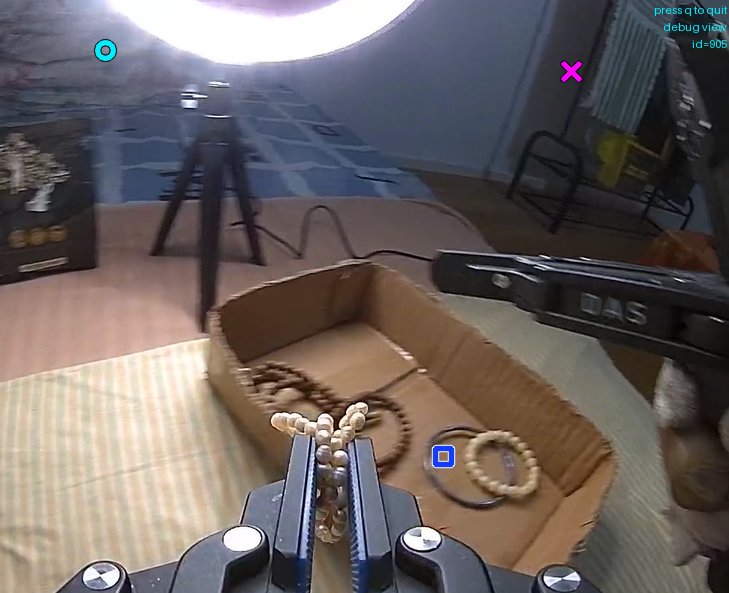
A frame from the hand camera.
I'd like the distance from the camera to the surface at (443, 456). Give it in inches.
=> 12.2
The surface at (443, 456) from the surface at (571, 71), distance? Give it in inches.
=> 97.4
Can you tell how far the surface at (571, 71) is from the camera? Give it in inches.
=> 82.0
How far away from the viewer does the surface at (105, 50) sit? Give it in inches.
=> 32.2
